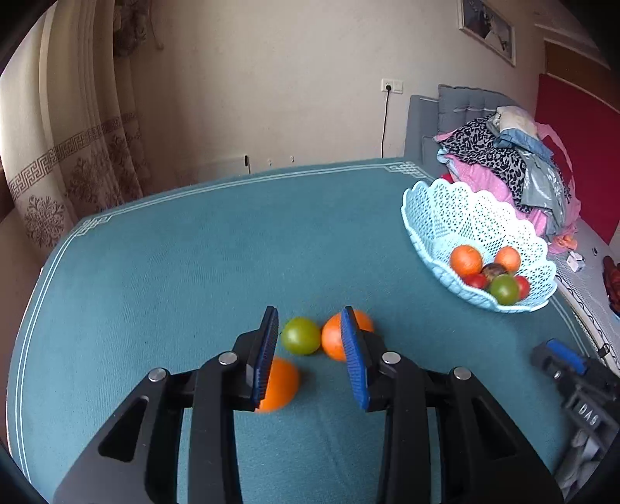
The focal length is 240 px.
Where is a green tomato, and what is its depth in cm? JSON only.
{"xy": [300, 336], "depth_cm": 16.7}
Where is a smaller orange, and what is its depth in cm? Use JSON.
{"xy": [508, 258], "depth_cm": 20.6}
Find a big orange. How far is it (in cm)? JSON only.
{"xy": [283, 384], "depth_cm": 13.5}
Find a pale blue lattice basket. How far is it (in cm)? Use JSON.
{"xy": [444, 216], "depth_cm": 29.1}
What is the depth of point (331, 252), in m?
0.268
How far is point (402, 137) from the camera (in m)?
1.489
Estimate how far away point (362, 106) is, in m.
1.274
